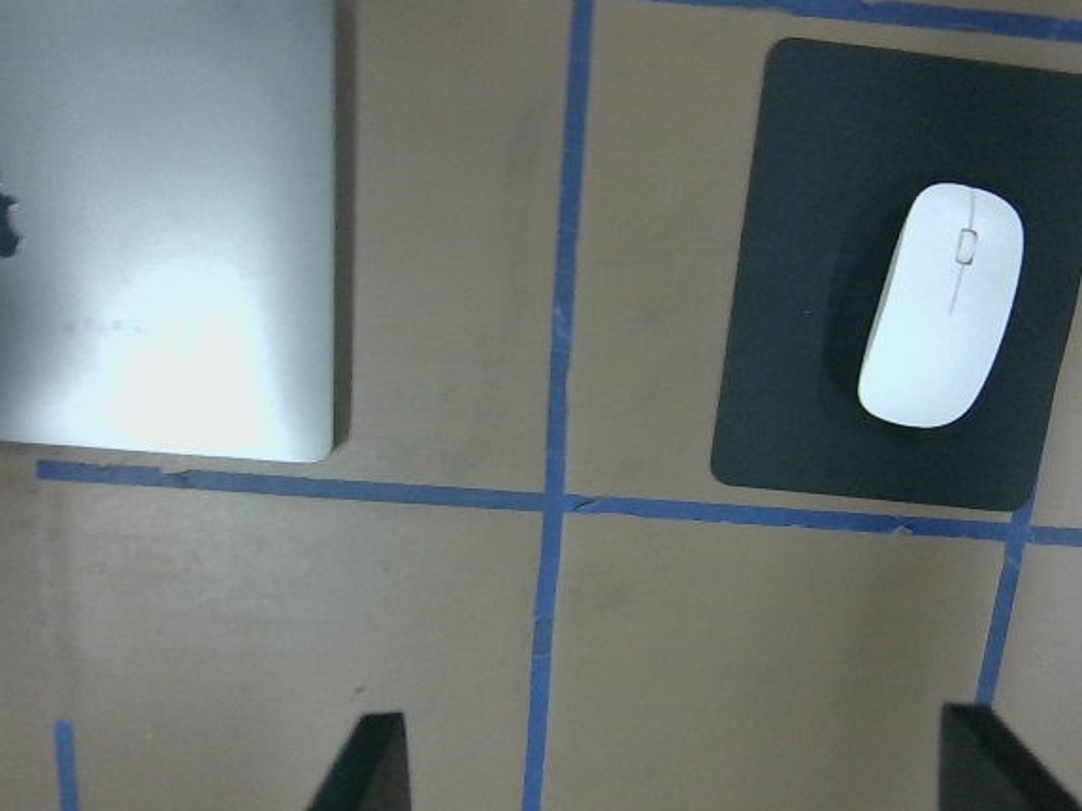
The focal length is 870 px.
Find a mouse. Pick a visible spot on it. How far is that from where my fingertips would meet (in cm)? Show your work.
Where the fingertips would meet: at (669, 733), depth: about 16.0 cm
Mouse: at (945, 329), depth: about 39.7 cm
Ahead = object depth - fingertip depth = 39.7 - 16.0 = 23.7 cm
Right of the fingertips: about 14.1 cm
Down from the fingertips: about -9.5 cm
Total distance = sqrt(ahead^2 + right^2 + down^2) = sqrt(23.7^2 + 14.1^2 + (-9.5)^2) = 29.2 cm
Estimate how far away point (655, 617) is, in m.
0.450
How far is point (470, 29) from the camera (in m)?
0.380
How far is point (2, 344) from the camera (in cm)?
39.7
